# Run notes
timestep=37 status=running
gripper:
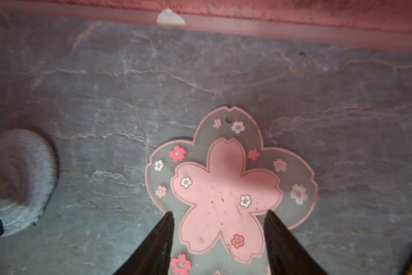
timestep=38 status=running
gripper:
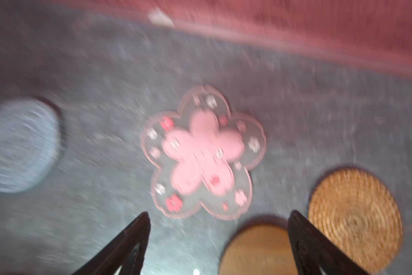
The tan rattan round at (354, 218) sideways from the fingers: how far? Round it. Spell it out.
six inches to the right
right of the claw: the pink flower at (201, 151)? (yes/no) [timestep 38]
no
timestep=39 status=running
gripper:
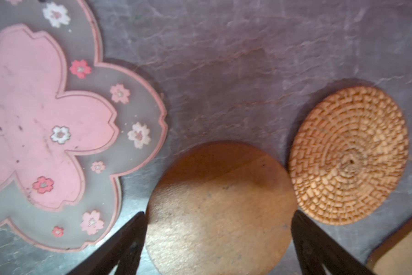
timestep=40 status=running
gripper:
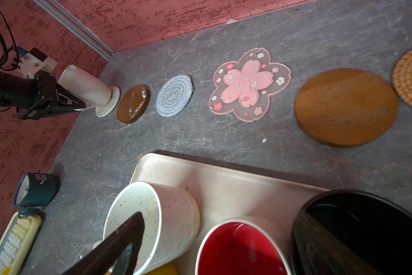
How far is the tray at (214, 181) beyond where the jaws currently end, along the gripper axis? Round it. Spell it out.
five inches
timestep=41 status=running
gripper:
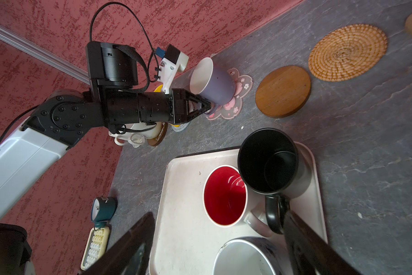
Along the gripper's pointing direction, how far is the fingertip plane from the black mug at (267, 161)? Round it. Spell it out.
seven inches
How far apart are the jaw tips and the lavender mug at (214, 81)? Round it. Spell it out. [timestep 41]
eleven inches
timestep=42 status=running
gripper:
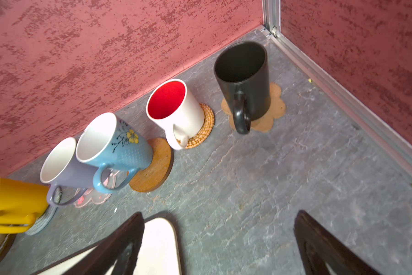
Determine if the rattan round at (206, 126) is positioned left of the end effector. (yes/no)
yes
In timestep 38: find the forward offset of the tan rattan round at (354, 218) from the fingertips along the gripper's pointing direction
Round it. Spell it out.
two inches
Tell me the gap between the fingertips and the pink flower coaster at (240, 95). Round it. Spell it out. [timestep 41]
thirteen inches
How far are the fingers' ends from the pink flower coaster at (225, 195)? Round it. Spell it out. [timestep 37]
two inches
